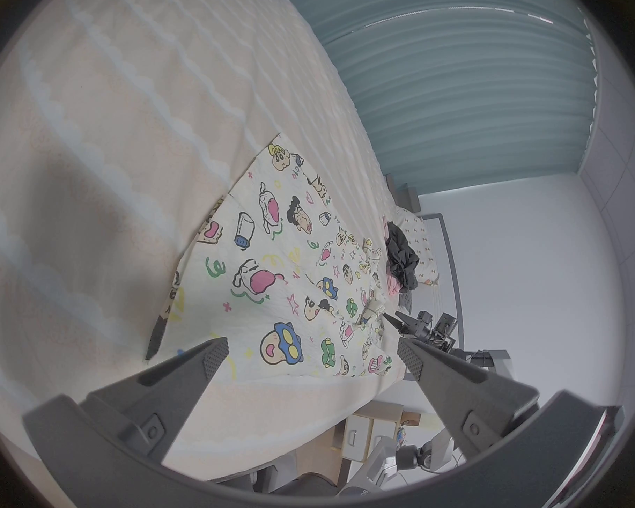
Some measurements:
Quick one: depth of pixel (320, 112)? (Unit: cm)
Pixel (320, 112) sits about 40.6 centimeters away.

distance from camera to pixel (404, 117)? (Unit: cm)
109.4 centimeters or so.

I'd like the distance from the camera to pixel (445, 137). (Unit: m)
1.135 meters or so.

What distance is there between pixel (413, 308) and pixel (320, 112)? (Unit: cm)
They're about 148.3 centimeters apart.

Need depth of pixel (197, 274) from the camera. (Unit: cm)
I'd estimate 11.2 centimeters.

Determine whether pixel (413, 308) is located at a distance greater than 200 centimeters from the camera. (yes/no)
no

